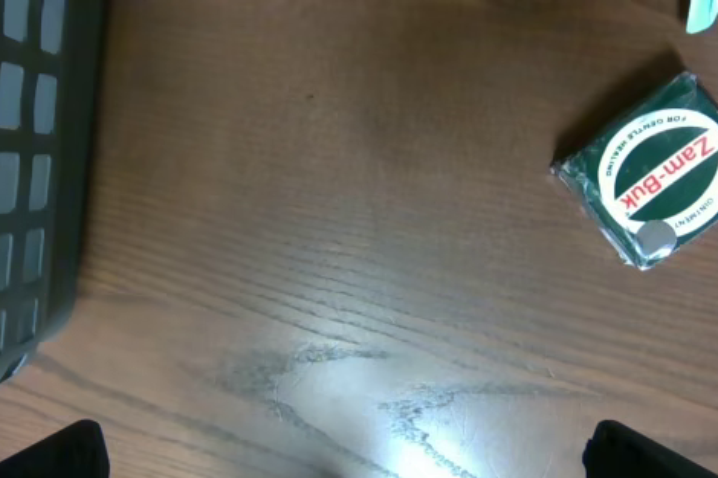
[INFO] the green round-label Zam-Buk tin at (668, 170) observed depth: 21.4 cm
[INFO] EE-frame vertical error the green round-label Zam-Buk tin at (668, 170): up: 1.9 cm
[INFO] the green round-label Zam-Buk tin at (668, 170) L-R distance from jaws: right: 14.3 cm
